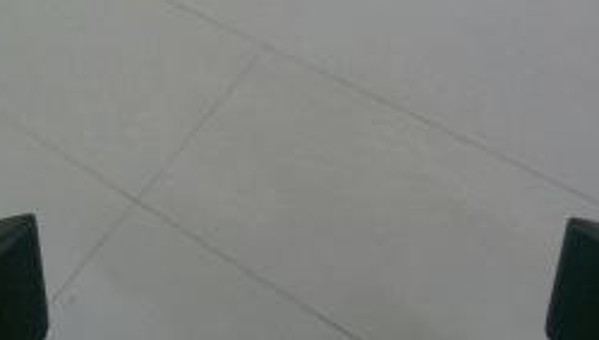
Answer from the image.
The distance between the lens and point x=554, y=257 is 195 mm.
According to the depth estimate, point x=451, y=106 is 227 mm from the camera.
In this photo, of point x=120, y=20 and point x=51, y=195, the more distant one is point x=120, y=20.
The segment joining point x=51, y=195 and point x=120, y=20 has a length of 95 mm.
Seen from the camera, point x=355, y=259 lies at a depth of 191 mm.
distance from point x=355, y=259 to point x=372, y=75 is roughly 86 mm
